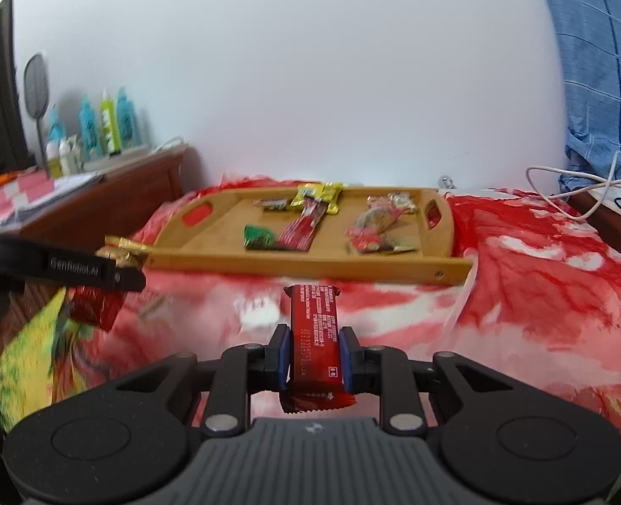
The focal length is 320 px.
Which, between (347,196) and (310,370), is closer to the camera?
(310,370)

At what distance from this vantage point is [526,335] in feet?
0.675

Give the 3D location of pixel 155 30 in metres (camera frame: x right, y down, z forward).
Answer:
(-0.436, -0.621, 0.647)

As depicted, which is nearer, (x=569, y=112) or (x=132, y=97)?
(x=569, y=112)

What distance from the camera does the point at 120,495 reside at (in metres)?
0.032

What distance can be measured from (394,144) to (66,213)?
0.673 meters

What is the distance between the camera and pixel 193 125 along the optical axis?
2.496ft

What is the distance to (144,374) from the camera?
2.90 inches

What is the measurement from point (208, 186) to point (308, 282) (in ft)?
2.091

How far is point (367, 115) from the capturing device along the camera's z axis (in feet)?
2.140

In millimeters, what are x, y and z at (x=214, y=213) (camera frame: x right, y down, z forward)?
(-152, -61, 484)

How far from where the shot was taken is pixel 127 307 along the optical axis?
0.293m

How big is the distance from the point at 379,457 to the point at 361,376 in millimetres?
46

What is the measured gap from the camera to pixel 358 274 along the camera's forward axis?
29.2cm

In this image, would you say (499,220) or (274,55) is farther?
(274,55)

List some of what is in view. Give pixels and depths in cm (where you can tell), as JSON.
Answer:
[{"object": "red snack bar", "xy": [315, 331], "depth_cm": 12.7}, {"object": "wooden tray", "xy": [217, 263], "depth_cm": 32.7}, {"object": "clear white-filled packet", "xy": [257, 313]}]

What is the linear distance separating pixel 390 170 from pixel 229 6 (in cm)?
57.8

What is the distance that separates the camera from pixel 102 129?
64.5 cm
